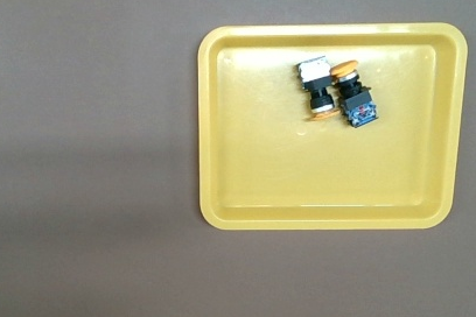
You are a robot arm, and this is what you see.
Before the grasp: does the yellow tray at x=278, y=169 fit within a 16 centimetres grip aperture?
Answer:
nope
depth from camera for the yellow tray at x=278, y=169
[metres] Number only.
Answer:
0.617
